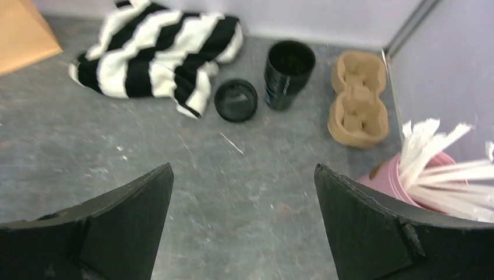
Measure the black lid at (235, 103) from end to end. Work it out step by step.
True size ≈ 9.6 cm
Opposite edges: (235, 79), (235, 122)
Size in pixels = 122 − 79 = 43 px
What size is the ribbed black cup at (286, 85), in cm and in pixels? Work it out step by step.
True size ≈ 14.4 cm
Opposite edges: (281, 110), (295, 41)
Size in pixels = √((295 − 281)² + (110 − 41)²) = 70 px
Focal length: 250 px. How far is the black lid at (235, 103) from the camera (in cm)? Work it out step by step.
Distance from the camera = focal length × true size / size in pixels = 250 × 9.6 / 43 = 55.8 cm
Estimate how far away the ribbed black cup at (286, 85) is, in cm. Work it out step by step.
Distance from the camera = focal length × true size / size in pixels = 250 × 14.4 / 70 = 51.4 cm
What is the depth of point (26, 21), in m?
0.525
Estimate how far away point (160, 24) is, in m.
0.579
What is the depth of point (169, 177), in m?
0.144
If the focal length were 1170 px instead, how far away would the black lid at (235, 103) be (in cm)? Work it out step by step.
Distance from the camera = focal length × true size / size in pixels = 1170 × 9.6 / 43 = 261.2 cm
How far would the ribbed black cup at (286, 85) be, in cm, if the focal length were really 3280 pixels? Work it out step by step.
Distance from the camera = focal length × true size / size in pixels = 3280 × 14.4 / 70 = 674.7 cm
